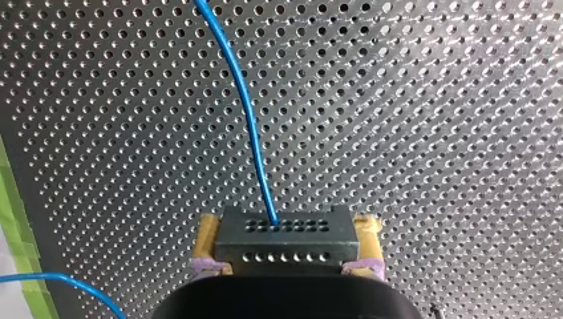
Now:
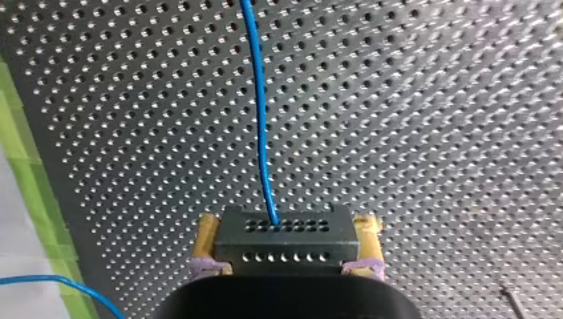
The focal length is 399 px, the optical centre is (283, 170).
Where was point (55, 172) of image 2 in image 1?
[21, 174]
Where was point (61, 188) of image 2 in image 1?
[27, 189]
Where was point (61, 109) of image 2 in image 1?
[30, 118]
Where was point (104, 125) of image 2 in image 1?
[67, 134]
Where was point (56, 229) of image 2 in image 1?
[21, 227]
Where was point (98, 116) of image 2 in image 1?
[63, 126]
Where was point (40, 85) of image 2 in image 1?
[12, 96]
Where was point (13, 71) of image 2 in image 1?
out of view
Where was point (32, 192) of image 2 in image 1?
[1, 191]
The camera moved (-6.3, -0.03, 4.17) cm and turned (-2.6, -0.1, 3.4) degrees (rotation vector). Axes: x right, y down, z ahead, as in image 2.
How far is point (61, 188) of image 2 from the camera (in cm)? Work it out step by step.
Match in image 1: (27, 189)
Lens distortion: small
With the camera's turn undone = (27, 189) rotated by (2.6, 0.1, -3.4) degrees = (30, 186)
Shift in x = 30 - 61 = -31 px
Pixels from centre = 30 - 283 = -253 px
Depth = (focal length * move right - pixels from centre * move ahead) / shift = (399 * (-6.3) - (-253) * 4.17) / (-31) = (-2513.7 - (-1055.01)) / (-31) = -1458.69 / (-31) = 47.1 cm
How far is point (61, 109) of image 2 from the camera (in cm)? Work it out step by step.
Match in image 1: (30, 118)
Lens distortion: small
With the camera's turn undone = (30, 118) rotated by (2.6, 0.1, -3.4) degrees = (26, 115)
Shift in x = 26 - 61 = -35 px
Pixels from centre = 26 - 283 = -257 px
Depth = (focal length * move right - pixels from centre * move ahead) / shift = (399 * (-6.3) - (-257) * 4.17) / (-35) = (-2513.7 - (-1071.69)) / (-35) = -1442.01 / (-35) = 41.2 cm
